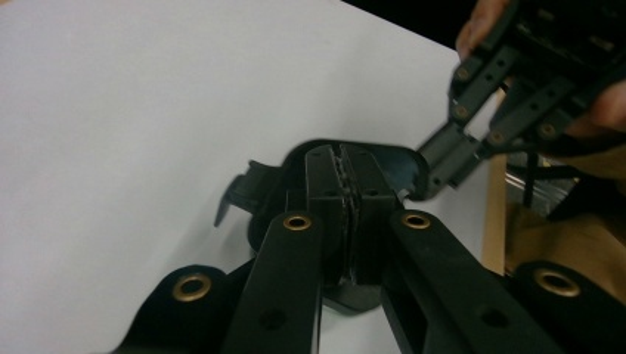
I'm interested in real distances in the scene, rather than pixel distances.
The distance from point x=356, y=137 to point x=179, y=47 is 200 mm.
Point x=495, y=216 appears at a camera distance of 300 mm.
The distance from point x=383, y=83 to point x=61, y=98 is 308 mm.
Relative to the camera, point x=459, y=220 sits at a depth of 288 mm.
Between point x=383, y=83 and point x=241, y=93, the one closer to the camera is point x=241, y=93.
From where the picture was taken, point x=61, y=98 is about 262 mm away.
